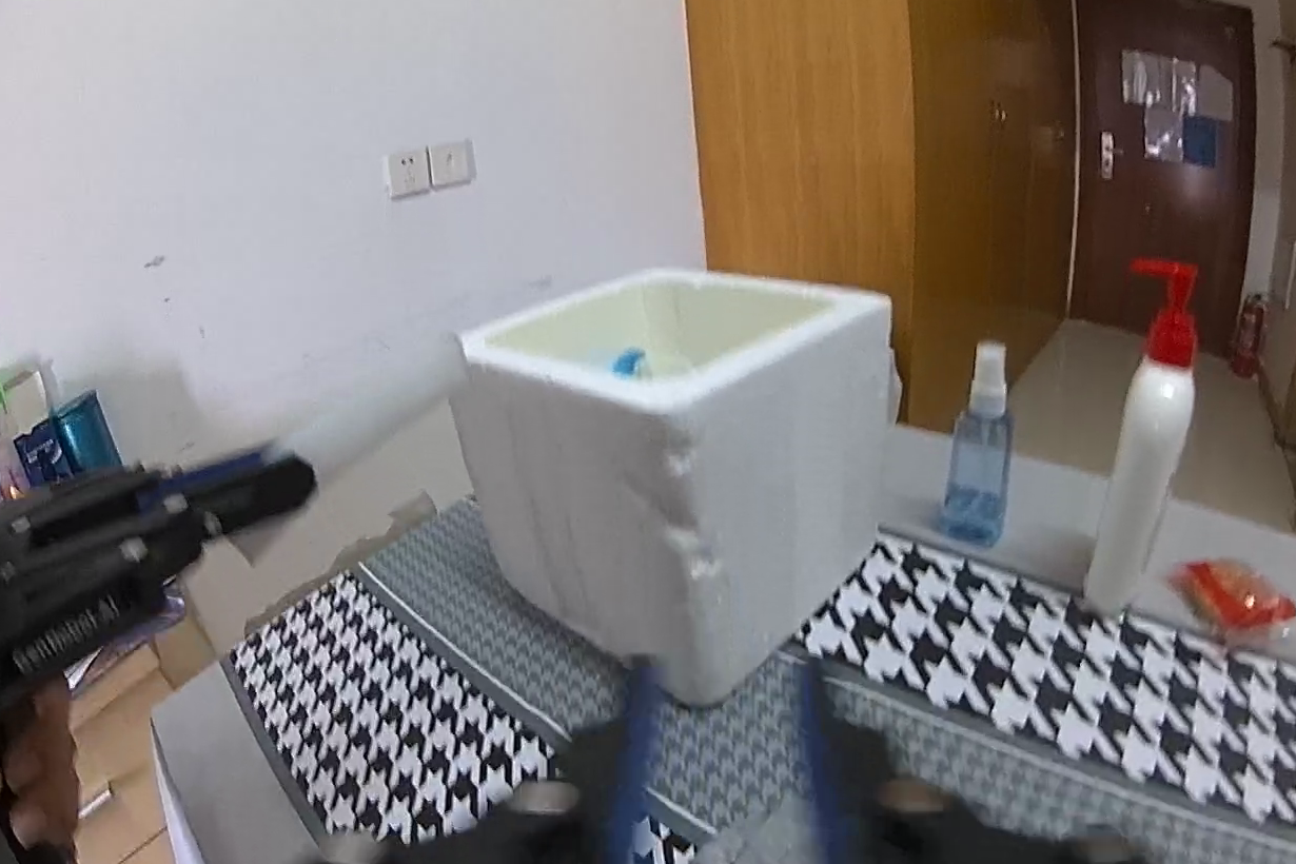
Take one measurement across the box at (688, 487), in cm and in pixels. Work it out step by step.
Real size ~ 23.6 cm
Opposite edges: (465, 461), (878, 509)
Size in pixels = sqrt((878 - 465)**2 + (509 - 461)**2) = 416 px
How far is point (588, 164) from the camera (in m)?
1.250
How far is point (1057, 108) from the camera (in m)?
2.318
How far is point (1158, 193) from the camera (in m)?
2.610
